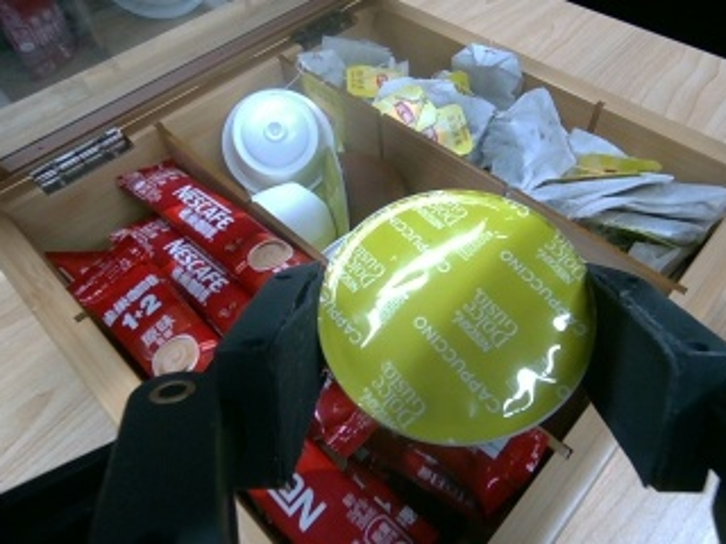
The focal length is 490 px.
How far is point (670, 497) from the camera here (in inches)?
7.19

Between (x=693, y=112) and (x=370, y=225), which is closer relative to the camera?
(x=370, y=225)

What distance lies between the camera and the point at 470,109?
0.23 metres

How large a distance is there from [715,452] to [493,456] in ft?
0.25

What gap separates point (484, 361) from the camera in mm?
77

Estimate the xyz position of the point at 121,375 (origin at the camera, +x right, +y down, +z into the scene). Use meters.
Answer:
(-0.072, 0.031, 0.154)

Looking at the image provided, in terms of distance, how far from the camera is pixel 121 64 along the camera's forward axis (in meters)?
0.21

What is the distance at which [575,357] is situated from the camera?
79mm

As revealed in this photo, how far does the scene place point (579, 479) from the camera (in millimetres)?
124

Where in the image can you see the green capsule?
[457,316]

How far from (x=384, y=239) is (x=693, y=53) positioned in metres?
0.39

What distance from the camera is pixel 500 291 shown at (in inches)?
3.24

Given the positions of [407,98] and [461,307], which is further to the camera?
[407,98]

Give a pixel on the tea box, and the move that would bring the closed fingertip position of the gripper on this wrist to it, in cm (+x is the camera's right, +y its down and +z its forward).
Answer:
(23,243), offset (-14.1, -1.8, 7.5)

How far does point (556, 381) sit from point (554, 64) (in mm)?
342

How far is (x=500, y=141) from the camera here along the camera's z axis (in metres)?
0.22

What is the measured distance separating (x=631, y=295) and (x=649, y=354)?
15 millimetres

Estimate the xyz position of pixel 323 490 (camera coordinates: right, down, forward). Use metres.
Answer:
(-0.010, 0.057, 0.128)

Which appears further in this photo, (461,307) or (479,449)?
(479,449)
